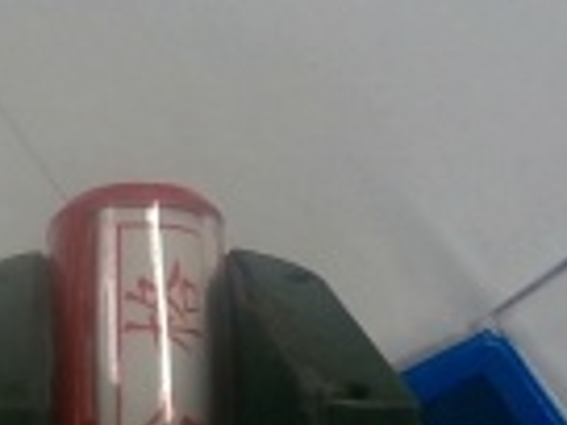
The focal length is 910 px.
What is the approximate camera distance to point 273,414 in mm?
87

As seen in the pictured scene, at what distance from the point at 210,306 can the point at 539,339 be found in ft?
0.518

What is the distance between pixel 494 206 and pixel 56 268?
0.173 meters

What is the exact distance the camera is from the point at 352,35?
0.919 ft

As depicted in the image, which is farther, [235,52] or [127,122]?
[235,52]

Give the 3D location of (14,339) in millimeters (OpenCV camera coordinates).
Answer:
(-26, 12, 84)

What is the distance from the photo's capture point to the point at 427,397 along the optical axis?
20.9cm

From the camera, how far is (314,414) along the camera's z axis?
0.078m

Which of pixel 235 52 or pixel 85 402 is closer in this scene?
pixel 85 402

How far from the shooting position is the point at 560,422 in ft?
0.694

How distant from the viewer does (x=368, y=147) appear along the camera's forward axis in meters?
0.260

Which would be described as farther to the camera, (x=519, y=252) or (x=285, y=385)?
(x=519, y=252)

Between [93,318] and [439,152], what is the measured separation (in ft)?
0.593

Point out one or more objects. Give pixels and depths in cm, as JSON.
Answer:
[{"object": "red stamp", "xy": [131, 381], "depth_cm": 9.4}]

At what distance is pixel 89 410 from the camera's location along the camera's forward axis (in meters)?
0.093

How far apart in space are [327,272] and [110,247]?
0.456 ft

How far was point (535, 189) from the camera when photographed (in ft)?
0.871

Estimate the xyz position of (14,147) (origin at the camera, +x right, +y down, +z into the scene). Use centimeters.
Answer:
(-7.1, -1.8, 23.4)
